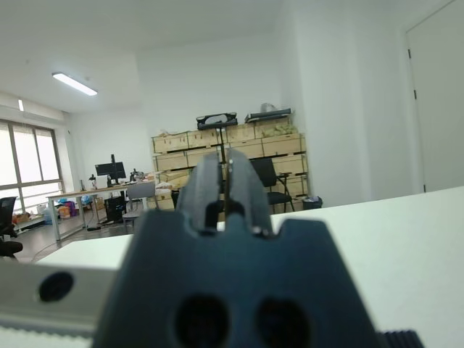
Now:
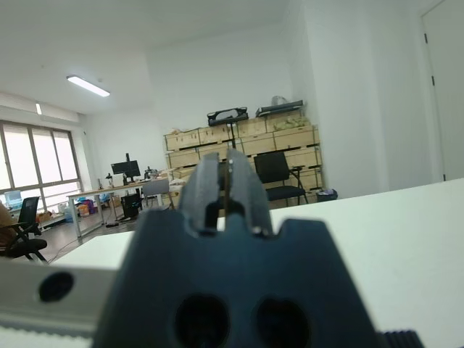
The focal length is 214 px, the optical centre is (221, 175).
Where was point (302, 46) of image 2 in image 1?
[292, 55]
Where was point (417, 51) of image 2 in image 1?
[401, 66]
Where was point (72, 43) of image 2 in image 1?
[59, 40]
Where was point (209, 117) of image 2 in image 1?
[199, 121]
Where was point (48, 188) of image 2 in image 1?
[27, 188]
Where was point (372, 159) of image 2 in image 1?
[355, 168]
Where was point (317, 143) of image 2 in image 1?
[303, 151]
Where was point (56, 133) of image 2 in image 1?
[38, 131]
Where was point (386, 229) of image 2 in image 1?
[372, 239]
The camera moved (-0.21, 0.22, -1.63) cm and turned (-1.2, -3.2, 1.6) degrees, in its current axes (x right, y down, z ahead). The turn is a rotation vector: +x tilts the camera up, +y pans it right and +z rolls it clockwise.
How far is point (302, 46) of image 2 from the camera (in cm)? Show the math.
In image 1: (292, 55)
Lens distortion: small
With the camera's turn undone = (292, 55) rotated by (1.2, 3.2, -1.6) degrees = (303, 44)
Disparity in y = 44 - 46 = -2 px, too small to triangulate
Depth ≈ 296.4 cm
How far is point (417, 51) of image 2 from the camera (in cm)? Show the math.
In image 1: (401, 66)
Lens distortion: too large to triangulate
Depth ≈ 263.7 cm
